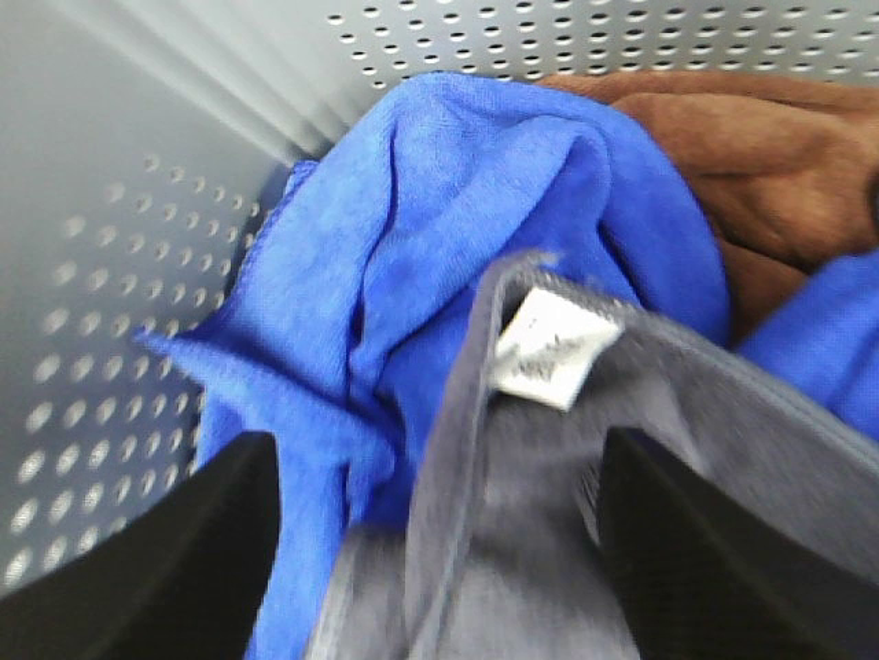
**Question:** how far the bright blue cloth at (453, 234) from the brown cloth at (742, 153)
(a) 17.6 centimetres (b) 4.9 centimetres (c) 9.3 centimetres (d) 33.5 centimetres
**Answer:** (c)

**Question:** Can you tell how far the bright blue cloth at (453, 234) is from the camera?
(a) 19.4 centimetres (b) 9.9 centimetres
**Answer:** (a)

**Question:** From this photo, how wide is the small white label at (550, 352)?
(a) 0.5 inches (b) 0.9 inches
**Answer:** (b)

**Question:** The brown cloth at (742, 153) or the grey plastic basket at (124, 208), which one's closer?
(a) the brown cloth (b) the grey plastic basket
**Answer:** (b)

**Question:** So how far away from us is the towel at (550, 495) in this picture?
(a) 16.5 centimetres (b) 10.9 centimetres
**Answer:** (a)

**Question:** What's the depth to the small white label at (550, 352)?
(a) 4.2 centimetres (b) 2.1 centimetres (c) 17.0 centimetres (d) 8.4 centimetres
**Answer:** (c)

